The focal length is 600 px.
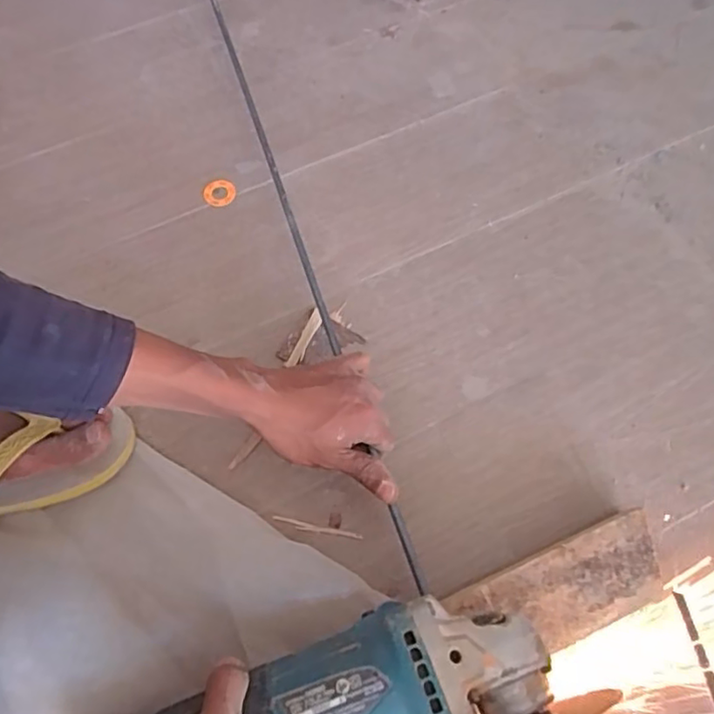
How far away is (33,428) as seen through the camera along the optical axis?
16.73 inches

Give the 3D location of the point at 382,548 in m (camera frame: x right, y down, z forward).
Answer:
(0.017, 0.141, 0.453)

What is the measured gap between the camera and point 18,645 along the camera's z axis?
0.403m

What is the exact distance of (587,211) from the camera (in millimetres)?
593

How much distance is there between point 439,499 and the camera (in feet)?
1.545

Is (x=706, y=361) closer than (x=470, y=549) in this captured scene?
No

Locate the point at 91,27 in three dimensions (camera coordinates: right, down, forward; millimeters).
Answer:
(-319, -395, 679)

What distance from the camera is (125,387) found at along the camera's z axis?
1.125 ft

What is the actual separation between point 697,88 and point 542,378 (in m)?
0.427

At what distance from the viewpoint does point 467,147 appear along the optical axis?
0.629 m

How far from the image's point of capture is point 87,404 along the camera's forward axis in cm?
33.5

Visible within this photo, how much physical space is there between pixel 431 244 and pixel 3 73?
52.1 cm

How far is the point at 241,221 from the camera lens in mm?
573

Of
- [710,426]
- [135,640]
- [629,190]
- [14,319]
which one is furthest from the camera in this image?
[629,190]

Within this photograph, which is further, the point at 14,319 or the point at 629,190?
the point at 629,190

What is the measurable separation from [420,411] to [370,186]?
24.0 cm

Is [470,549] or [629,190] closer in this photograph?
[470,549]

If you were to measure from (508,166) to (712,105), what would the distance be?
9.93 inches

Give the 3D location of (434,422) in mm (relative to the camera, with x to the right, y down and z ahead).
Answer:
(62, 52, 496)

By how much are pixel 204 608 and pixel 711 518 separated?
380 mm

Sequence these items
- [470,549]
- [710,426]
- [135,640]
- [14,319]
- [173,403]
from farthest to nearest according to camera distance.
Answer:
[710,426], [470,549], [135,640], [173,403], [14,319]

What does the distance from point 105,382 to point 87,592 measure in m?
0.173

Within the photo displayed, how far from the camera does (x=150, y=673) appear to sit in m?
0.406
